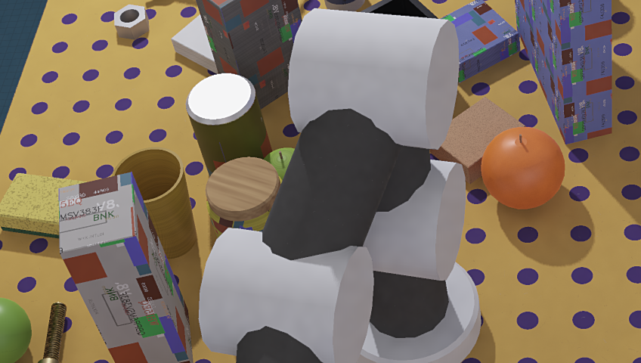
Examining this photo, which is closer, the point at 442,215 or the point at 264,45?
the point at 442,215

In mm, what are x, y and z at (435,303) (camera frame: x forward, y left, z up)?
(1207, -105, -111)

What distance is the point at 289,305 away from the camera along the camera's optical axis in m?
1.01

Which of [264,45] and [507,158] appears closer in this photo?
[507,158]

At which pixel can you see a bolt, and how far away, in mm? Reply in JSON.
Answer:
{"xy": [54, 333], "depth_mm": 1316}

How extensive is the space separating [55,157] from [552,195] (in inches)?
22.40

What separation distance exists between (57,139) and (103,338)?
0.38 m

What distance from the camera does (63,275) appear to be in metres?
1.39

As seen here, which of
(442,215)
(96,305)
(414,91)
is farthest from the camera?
(96,305)

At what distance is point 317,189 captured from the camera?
3.370ft

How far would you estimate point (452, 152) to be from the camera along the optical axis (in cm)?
137.8

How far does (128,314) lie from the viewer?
3.944 feet

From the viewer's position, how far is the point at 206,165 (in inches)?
55.96

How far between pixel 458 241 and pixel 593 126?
289mm

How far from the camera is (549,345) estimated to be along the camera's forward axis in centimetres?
123.5

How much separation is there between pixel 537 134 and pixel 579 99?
0.235 feet

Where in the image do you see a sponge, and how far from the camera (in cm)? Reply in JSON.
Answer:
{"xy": [32, 205], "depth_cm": 142.6}

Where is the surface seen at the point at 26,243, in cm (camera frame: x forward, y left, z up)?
(143.0, 31.8, -6.7)

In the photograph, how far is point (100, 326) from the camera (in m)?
1.21
